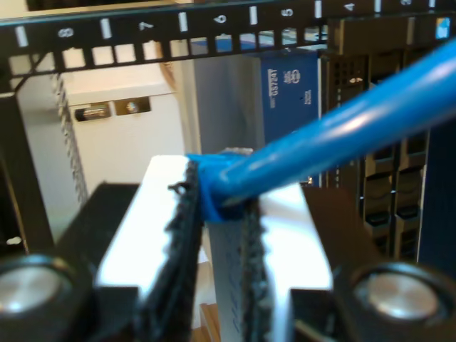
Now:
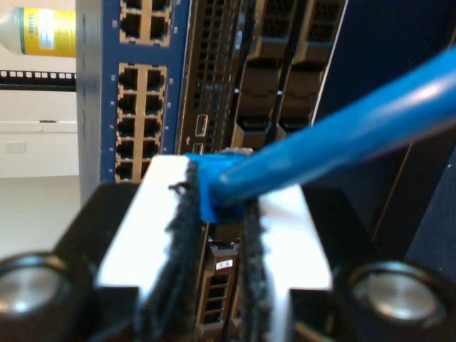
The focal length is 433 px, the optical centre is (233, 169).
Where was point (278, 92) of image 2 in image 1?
hidden
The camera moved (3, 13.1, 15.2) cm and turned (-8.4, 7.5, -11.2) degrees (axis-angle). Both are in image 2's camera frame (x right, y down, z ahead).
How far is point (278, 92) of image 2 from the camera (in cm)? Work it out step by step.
Match in image 1: hidden, so can't triangulate
Estimated depth ~ 27.1 cm
